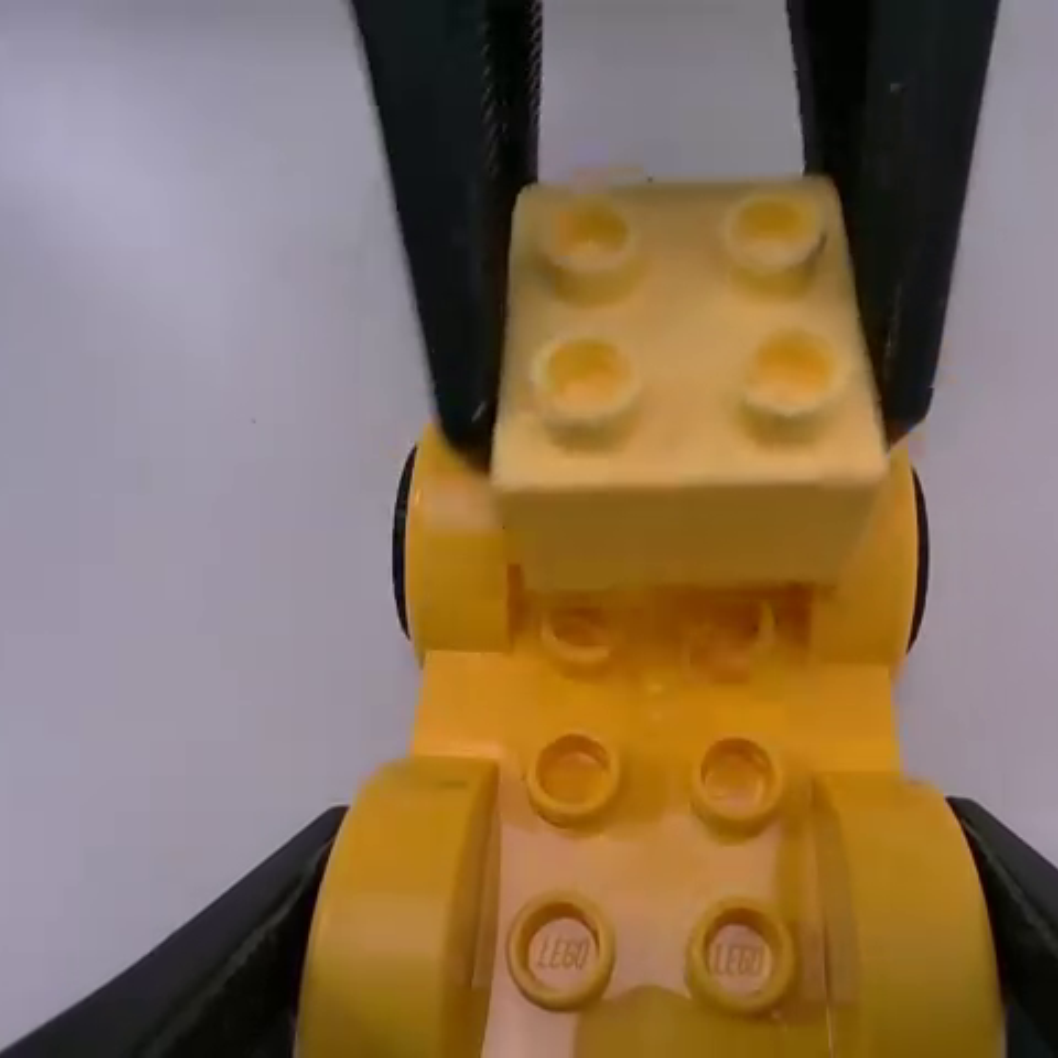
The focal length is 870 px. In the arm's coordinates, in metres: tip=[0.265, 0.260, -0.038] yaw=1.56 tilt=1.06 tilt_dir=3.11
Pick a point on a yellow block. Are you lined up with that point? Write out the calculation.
Yellow block: pixel (691, 435)
Spot straight below the gripper: (652, 856)
Error right in the image: about 0.003 m
Error up in the image: about 0.024 m
Image right, in the arm's axes = (cos(yaw), sin(yaw)) = (cos(1.56), sin(1.56)) = (0.011, 1.000)
Image up, in the arm's axes = (-sin(yaw), cos(yaw)) = (-1.000, 0.011)
Move = error right * image right + error up * image up = 0.003 * (0.011, 1.000) + 0.024 * (-1.000, 0.011) = (-0.024, 0.003) m
Goal = tip + move = (0.265, 0.260) + (-0.024, 0.003) = (0.241, 0.263) m
Length of the move = sqrt((-0.024)^2 + 0.003^2) = 0.024 m
Lined up (within 0.02 m)? 0.024 >= 0.02, so no
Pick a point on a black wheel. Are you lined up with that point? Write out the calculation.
Black wheel: pixel (920, 596)
Spot straight below the gripper: (652, 856)
Error right in the image: about 0.034 m
Error up in the image: about 0.029 m
Image right, in the arm's axes = (cos(yaw), sin(yaw)) = (cos(1.56), sin(1.56)) = (0.011, 1.000)
Image up, in the arm's axes = (-sin(yaw), cos(yaw)) = (-1.000, 0.011)
Move = error right * image right + error up * image up = 0.034 * (0.011, 1.000) + 0.029 * (-1.000, 0.011) = (-0.029, 0.034) m
Goal = tip + move = (0.265, 0.260) + (-0.029, 0.034) = (0.236, 0.294) m
Length of the move = sqrt((-0.029)^2 + 0.034^2) = 0.045 m
Lined up (within 0.02 m)? 0.045 >= 0.02, so no
